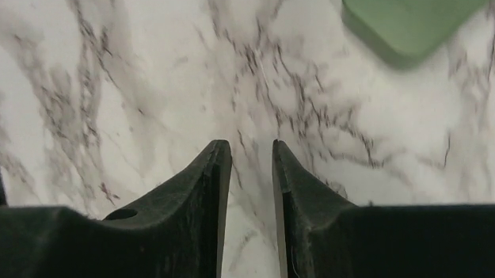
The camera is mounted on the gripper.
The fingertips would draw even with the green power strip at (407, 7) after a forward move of 3.2cm.
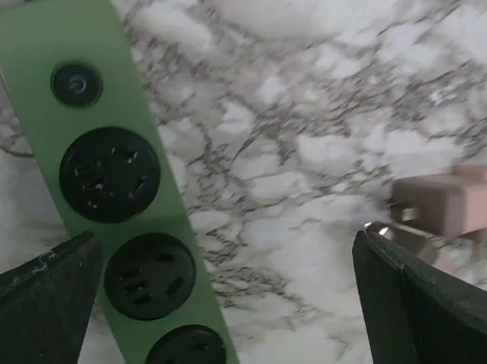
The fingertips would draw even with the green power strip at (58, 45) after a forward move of 5.7cm.
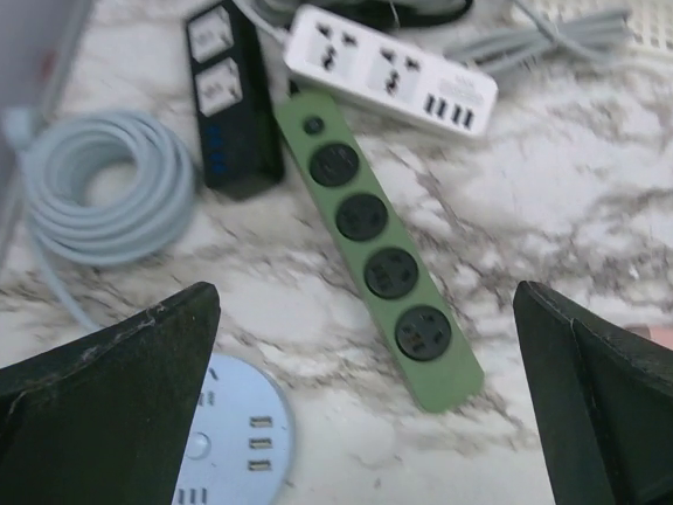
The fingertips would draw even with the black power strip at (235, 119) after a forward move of 21.2cm.
